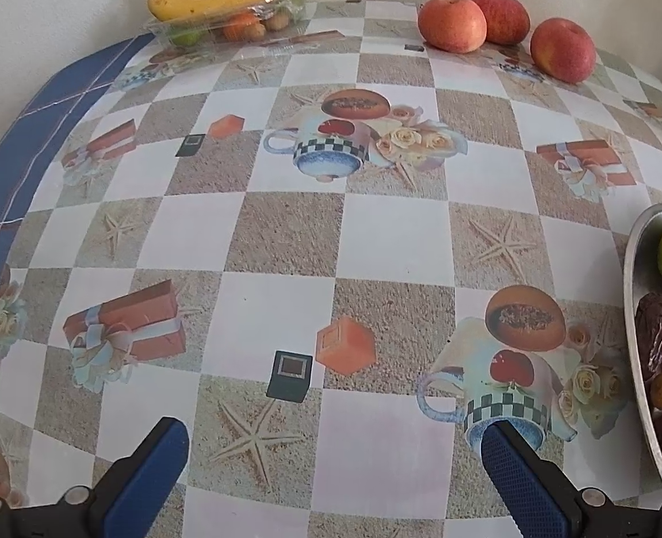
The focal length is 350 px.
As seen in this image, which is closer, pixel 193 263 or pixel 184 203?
pixel 193 263

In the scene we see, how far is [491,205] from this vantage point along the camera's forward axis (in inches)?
8.24

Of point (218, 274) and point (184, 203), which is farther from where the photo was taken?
point (184, 203)

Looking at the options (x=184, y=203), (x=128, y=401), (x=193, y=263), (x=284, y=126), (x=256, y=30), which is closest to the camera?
(x=128, y=401)

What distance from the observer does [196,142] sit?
254 millimetres

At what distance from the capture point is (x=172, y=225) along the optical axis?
8.61 inches

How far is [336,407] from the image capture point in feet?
0.52

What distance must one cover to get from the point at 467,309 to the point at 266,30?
37.0 cm

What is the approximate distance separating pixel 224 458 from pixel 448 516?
11.4 cm

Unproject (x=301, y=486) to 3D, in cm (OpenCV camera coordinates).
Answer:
(-1.4, 10.0, 14.2)

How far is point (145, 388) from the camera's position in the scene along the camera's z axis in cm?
16.8

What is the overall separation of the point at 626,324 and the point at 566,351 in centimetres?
4.0

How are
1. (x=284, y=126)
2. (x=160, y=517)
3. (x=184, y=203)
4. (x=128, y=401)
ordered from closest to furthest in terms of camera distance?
(x=160, y=517)
(x=128, y=401)
(x=184, y=203)
(x=284, y=126)

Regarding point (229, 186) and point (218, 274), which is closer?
point (218, 274)

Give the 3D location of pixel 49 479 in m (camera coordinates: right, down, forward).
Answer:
(-0.182, 0.125, 0.141)

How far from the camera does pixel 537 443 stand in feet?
0.46

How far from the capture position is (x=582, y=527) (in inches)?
1.82

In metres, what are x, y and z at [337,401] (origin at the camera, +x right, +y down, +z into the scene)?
(0.003, 0.063, 0.160)

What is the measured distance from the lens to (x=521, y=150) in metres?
0.23

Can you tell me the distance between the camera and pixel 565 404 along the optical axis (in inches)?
5.83

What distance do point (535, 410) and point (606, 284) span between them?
10.3cm

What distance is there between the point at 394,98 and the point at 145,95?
0.25 meters

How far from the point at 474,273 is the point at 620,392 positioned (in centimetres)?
11.9
